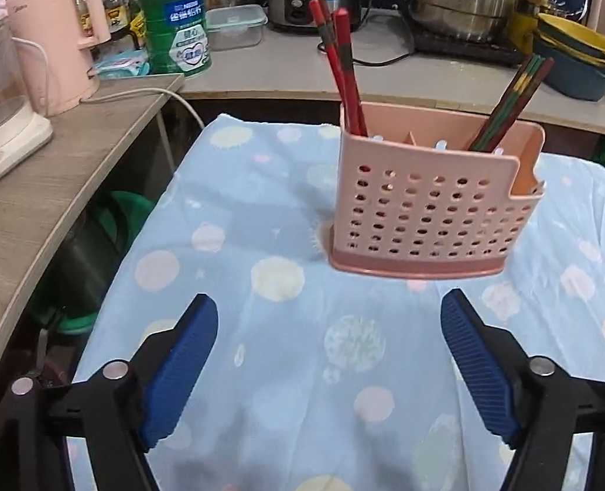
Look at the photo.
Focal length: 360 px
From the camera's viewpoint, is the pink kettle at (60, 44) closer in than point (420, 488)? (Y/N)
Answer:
N
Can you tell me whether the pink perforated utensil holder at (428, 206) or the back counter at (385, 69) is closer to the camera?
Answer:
pink perforated utensil holder
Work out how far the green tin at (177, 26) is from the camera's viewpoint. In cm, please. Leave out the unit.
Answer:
53.1
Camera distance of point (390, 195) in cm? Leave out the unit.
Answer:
26.9
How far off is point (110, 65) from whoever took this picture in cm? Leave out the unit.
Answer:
59.8
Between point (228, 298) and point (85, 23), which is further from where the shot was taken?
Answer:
point (85, 23)
